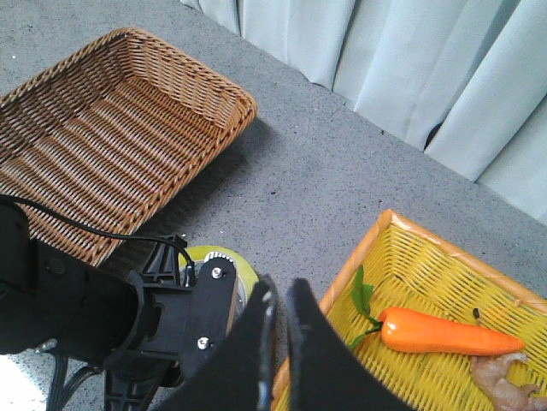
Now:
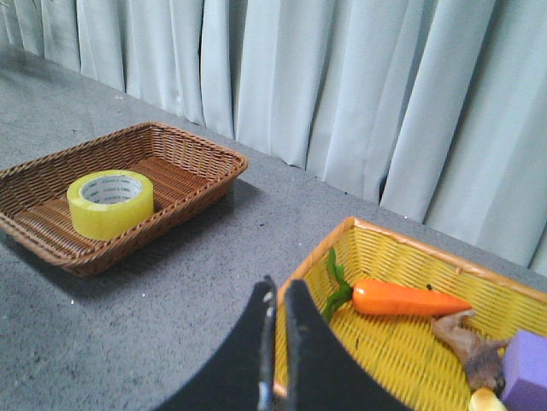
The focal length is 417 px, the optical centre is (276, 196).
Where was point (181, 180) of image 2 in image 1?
[172, 121]
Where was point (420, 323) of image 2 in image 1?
[458, 357]
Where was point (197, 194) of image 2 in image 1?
[188, 175]
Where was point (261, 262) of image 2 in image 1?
[270, 256]
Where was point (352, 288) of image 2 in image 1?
[382, 321]
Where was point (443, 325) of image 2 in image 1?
[486, 376]
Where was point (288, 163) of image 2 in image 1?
[310, 81]
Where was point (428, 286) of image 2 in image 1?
[475, 310]
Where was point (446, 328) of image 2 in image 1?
[489, 380]
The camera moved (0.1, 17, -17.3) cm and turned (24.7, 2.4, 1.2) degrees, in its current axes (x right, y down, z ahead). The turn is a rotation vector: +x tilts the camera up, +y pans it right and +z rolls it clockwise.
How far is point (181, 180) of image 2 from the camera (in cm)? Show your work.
Match in image 1: (172, 121)
Lens distortion: small
Without the rotation = (172, 121) rotated by (-24.7, -2.4, -1.2) degrees = (151, 307)
Shift in y = 307 - 180 = 127 px
Pixels from centre = 307 - 196 = 111 px
Depth = (focal length × move down - pixels from centre × move ahead) / shift = (417 × 17 - 111 × (-17.3)) / 127 = (7089 - (-1920.3)) / 127 = 9009.3 / 127 = 70.9 cm
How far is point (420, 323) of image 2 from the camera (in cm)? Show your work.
Match in image 1: (458, 357)
Lens distortion: small
Without the rotation = (458, 357) rotated by (-24.7, -2.4, -1.2) degrees = (500, 612)
Shift in y = 612 - 323 = 289 px
Pixels from centre = 612 - 196 = 416 px
Depth = (focal length × move down - pixels from centre × move ahead) / shift = (417 × 17 - 416 × (-17.3)) / 289 = (7089 - (-7196.8)) / 289 = 14285.8 / 289 = 49.4 cm
